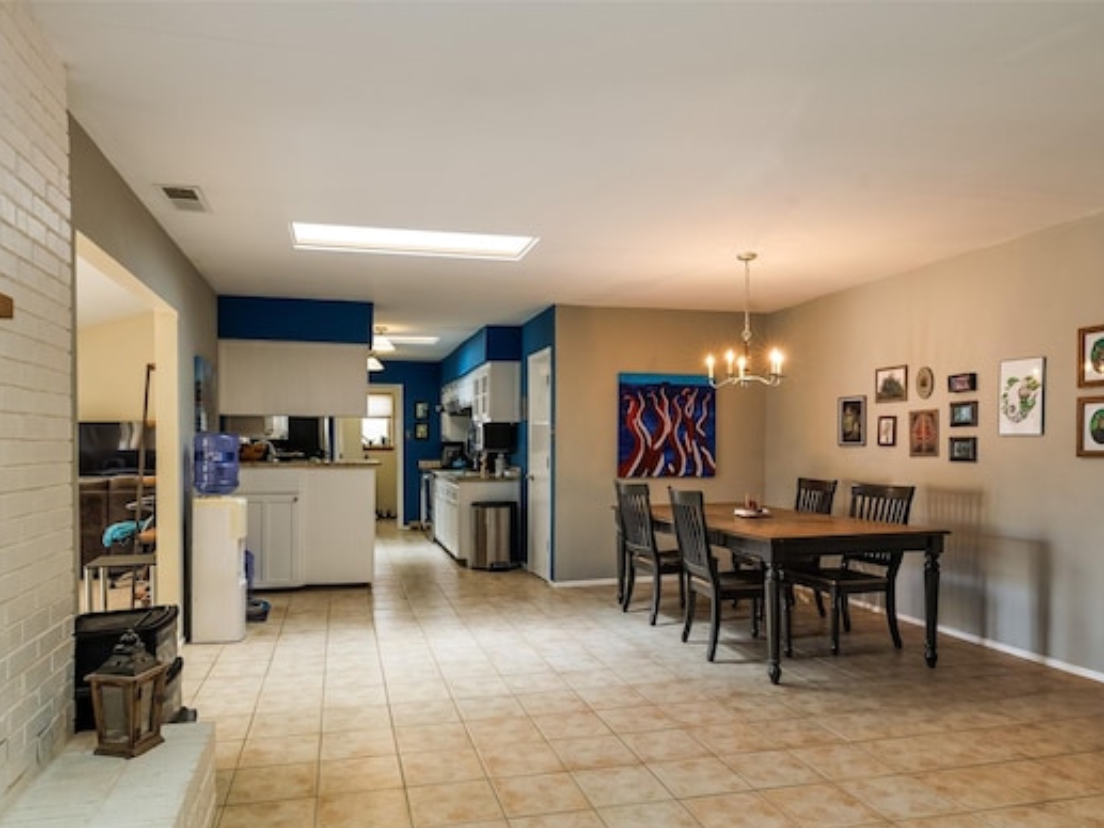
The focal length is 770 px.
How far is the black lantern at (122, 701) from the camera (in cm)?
216.0
